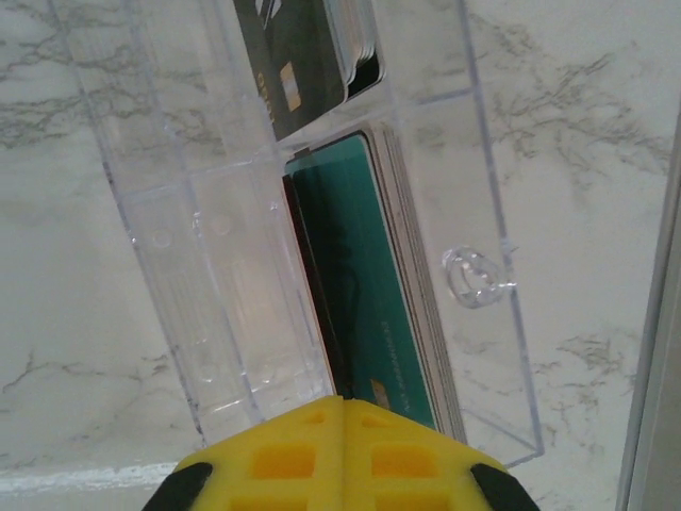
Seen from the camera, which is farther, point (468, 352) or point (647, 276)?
point (647, 276)

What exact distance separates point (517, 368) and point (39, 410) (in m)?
0.229

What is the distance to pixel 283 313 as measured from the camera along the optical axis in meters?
0.191

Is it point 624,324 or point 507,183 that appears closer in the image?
point 507,183

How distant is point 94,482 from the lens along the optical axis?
17.8 cm

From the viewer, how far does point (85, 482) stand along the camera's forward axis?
17.7 centimetres

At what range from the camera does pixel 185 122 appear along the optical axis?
0.560ft

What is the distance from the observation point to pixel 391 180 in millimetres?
84

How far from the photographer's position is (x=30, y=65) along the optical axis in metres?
0.154

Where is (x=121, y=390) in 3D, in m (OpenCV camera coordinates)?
(-0.093, 0.056, 0.176)

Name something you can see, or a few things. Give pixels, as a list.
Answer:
- clear tray [213,266]
- teal card [367,287]

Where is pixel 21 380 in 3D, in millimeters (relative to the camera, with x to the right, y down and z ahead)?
(-127, 49, 166)

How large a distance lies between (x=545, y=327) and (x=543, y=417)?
54 mm

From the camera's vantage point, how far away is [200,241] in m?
0.178

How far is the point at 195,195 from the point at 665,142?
10.28 inches

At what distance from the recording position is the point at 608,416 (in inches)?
10.01

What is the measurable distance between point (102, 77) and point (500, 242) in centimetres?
19.5

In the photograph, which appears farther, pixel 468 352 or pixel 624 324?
pixel 624 324
